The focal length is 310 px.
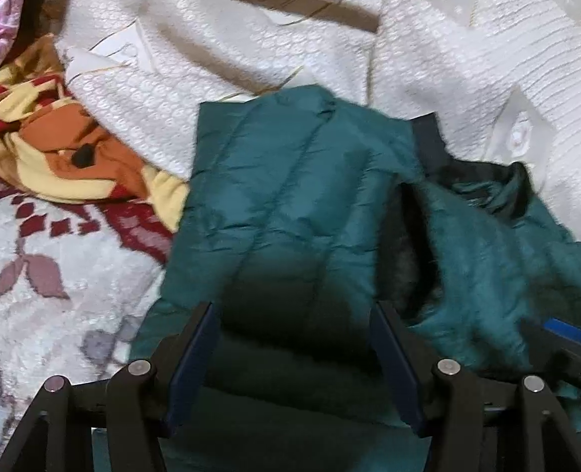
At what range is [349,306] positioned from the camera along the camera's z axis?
19.0cm

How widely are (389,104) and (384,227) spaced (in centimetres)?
14.8

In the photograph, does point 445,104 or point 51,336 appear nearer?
point 51,336

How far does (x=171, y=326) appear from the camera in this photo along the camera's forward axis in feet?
0.534

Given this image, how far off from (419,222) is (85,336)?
22.8cm

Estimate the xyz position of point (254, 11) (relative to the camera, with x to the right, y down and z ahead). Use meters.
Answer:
(-0.043, -0.256, 0.284)

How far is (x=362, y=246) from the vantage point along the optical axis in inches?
8.42

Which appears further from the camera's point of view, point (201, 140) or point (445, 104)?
point (445, 104)

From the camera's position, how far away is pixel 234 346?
16.5cm

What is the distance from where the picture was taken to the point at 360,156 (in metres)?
0.231

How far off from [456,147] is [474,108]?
48 millimetres

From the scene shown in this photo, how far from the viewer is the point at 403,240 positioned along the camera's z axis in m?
0.194

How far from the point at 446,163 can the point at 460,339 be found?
16.7 centimetres

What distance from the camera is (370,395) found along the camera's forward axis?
0.166m

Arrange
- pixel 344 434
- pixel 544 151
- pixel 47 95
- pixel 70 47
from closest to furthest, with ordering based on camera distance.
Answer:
pixel 344 434 → pixel 47 95 → pixel 70 47 → pixel 544 151

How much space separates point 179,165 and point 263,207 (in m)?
0.096

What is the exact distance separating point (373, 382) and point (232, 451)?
0.312 feet

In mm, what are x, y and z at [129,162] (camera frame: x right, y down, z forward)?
(-146, -65, 246)

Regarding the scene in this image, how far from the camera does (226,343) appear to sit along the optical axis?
0.165 meters

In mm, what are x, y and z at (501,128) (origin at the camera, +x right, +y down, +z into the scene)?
(237, -119, 273)

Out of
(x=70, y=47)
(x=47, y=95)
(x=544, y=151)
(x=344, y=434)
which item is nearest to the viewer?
(x=344, y=434)

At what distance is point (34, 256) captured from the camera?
190mm
